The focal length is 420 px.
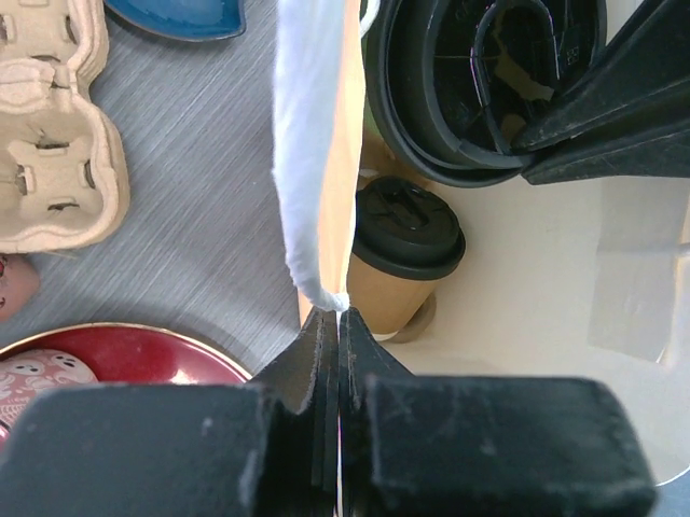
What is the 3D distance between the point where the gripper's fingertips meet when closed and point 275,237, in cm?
23.3

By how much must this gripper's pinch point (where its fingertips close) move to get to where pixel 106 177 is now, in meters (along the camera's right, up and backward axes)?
(-0.157, 0.074, -0.132)

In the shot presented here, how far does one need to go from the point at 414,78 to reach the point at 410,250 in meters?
0.127

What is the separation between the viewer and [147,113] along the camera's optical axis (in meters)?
0.344

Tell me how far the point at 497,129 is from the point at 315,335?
0.093m

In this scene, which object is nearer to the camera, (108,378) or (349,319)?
(349,319)

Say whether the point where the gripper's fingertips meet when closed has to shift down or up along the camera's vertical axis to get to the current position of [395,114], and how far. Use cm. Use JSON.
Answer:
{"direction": "up", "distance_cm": 7.0}

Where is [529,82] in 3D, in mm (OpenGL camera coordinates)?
(61, 59, -140)

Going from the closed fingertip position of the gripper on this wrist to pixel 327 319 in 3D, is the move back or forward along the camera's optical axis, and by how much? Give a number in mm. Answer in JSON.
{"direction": "back", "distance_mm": 24}

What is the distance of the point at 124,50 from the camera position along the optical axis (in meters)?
0.337

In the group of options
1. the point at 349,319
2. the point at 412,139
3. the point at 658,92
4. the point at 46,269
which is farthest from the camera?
the point at 46,269

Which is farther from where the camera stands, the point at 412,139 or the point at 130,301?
the point at 130,301

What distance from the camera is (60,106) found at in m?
0.281

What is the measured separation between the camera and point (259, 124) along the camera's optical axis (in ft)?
1.189

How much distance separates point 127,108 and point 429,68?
0.970ft

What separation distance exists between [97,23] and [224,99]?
101mm

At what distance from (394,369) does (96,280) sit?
333 millimetres

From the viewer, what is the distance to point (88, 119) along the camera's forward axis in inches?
11.06

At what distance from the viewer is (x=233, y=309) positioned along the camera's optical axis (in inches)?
14.45

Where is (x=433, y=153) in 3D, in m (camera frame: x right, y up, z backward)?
(0.031, 0.038, -0.150)

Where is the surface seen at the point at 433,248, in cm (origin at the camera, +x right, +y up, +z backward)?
(5.3, 0.8, -25.8)

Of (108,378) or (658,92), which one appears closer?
(658,92)

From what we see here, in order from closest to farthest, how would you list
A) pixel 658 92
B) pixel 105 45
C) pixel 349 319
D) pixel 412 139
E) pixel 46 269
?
pixel 658 92 < pixel 349 319 < pixel 412 139 < pixel 105 45 < pixel 46 269

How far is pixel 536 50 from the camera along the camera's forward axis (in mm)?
138

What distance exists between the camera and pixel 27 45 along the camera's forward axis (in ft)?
1.004

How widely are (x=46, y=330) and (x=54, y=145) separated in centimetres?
14.6

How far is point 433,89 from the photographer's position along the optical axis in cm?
13.7
